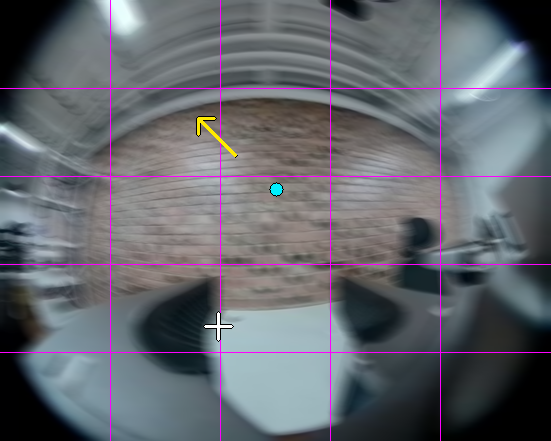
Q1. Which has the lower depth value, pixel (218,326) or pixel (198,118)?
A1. That's pixel (218,326).

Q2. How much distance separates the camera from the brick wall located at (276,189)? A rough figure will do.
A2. Close to 0.74 m.

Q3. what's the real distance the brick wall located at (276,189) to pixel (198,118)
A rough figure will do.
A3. Somewhere around 0.91 m.

